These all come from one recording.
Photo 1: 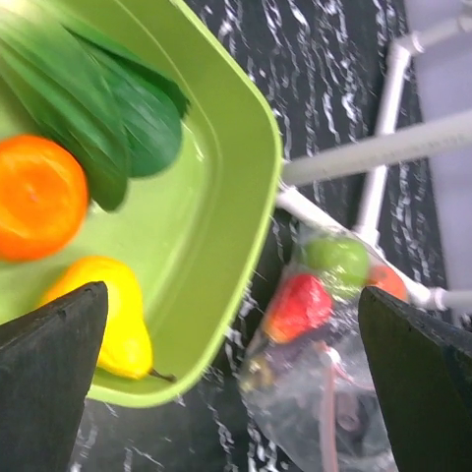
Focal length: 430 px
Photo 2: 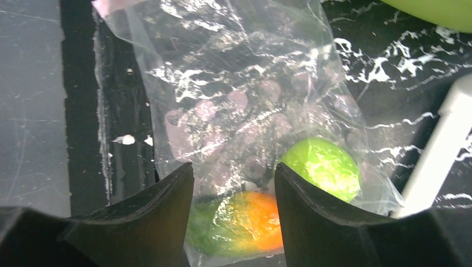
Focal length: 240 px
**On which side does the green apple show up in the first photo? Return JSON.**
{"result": "right"}

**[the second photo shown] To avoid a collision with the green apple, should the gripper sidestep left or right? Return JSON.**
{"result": "left"}

